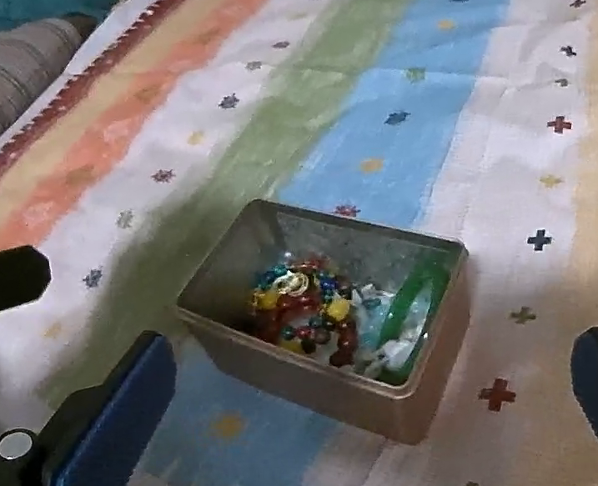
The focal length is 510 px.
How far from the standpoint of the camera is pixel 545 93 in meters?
0.389

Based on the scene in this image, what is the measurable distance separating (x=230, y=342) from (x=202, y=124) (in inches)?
11.98

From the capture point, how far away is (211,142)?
1.592 feet

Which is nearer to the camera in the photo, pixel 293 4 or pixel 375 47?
pixel 375 47

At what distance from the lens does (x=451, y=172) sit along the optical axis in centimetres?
37.1

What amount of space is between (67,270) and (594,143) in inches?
17.64

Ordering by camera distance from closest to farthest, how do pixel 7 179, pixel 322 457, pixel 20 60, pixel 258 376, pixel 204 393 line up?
pixel 322 457, pixel 258 376, pixel 204 393, pixel 7 179, pixel 20 60

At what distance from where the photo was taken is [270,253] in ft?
1.142

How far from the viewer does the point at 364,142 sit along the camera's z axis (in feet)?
1.393

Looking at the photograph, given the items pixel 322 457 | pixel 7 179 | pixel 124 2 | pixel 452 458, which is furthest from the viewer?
pixel 124 2

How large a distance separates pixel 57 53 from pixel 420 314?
0.712 m

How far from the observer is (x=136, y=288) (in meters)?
0.383

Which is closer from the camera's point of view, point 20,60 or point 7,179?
point 7,179

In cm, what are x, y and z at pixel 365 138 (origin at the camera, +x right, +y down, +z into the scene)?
(5.6, -8.9, 42.8)

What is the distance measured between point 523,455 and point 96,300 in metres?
0.324

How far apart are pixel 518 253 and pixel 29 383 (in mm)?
366

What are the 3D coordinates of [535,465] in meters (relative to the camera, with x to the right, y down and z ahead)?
(0.113, 0.115, 0.220)

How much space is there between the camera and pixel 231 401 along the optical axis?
0.986 ft

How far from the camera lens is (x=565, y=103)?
375mm

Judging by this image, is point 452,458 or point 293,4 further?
point 293,4

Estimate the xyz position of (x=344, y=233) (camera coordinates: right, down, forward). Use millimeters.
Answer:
(27, -5, 301)

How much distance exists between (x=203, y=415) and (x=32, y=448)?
234mm

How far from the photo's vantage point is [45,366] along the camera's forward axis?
0.356m
